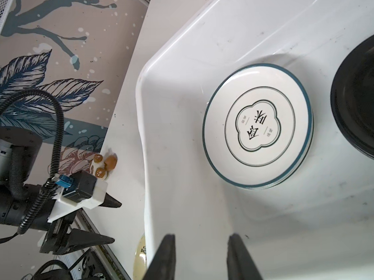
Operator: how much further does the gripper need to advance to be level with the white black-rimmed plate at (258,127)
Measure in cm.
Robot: 24
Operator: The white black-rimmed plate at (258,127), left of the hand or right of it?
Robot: right
